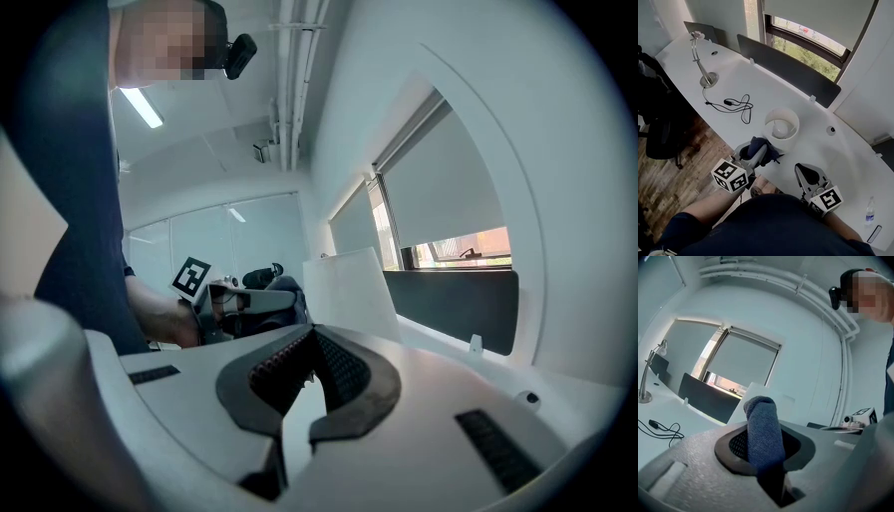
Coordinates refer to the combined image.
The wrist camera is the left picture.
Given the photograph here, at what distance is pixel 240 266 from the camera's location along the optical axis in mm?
2414

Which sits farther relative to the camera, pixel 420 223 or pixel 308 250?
pixel 308 250

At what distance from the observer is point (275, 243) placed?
100.16 inches

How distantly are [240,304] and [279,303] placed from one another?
0.057 m

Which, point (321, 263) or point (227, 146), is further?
point (227, 146)

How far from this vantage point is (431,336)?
471mm

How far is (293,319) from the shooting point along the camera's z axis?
21.6 centimetres

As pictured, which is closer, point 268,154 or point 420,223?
point 420,223

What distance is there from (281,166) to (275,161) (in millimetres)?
258

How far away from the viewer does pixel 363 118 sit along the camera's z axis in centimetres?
76.1

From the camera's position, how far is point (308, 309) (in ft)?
0.669

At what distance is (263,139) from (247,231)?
188.9 centimetres

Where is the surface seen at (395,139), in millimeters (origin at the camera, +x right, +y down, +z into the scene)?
(475, -692, 742)

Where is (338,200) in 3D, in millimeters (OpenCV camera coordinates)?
(236, -599, 1694)

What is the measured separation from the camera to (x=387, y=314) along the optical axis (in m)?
0.178

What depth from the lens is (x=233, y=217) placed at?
245.4cm

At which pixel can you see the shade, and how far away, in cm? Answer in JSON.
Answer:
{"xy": [349, 291], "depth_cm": 17.3}

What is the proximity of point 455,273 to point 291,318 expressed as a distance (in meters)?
0.507
